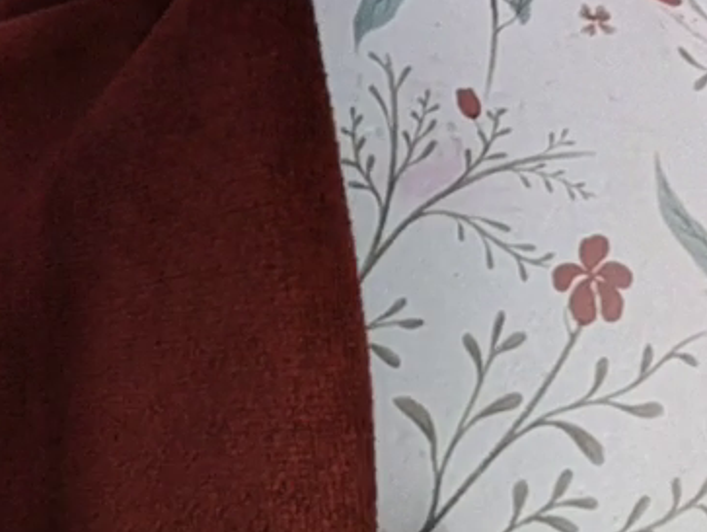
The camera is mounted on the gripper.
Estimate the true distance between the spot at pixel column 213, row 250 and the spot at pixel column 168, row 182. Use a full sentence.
The actual distance between the spot at pixel column 213, row 250 and the spot at pixel column 168, row 182 is close to 0.6 in.
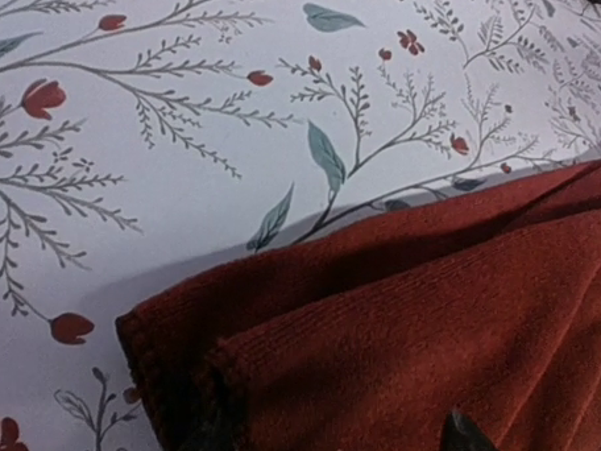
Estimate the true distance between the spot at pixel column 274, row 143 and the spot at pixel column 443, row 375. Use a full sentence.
The actual distance between the spot at pixel column 274, row 143 and the spot at pixel column 443, row 375 is close to 3.8 in.
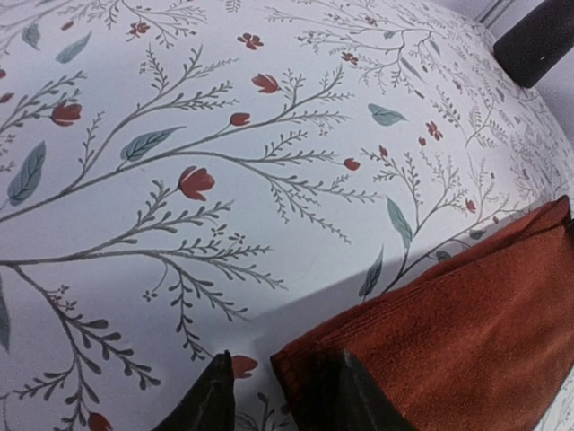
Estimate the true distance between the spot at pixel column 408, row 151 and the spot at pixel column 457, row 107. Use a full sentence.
The actual distance between the spot at pixel column 408, row 151 and the spot at pixel column 457, row 107 is close to 4.3 in.
